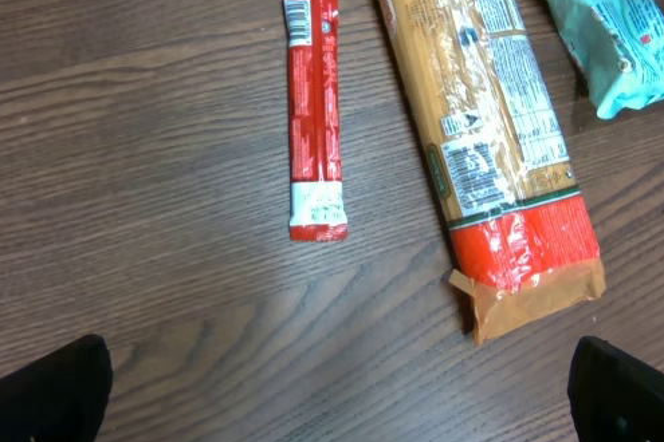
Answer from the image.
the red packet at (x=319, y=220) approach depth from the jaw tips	15.1 cm
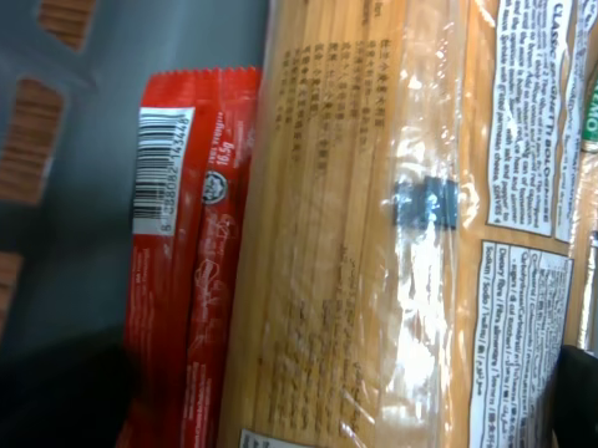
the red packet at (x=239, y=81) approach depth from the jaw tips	2.5 cm
